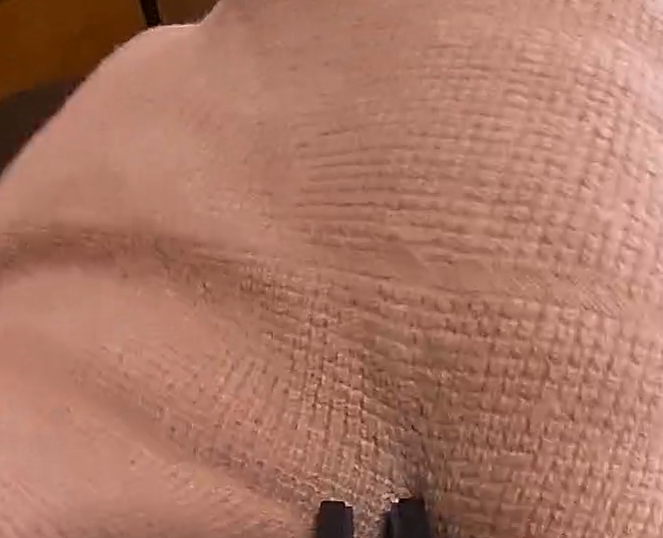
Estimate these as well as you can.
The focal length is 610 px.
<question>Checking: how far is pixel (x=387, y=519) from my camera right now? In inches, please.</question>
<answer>3.8</answer>
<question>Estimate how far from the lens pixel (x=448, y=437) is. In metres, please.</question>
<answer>0.096</answer>
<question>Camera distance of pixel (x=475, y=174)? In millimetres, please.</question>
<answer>108</answer>
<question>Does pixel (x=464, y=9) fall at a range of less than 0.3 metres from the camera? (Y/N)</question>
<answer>Y.</answer>
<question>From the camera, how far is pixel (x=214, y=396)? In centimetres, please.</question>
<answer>11.7</answer>
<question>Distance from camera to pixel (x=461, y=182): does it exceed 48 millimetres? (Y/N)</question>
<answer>Y.</answer>
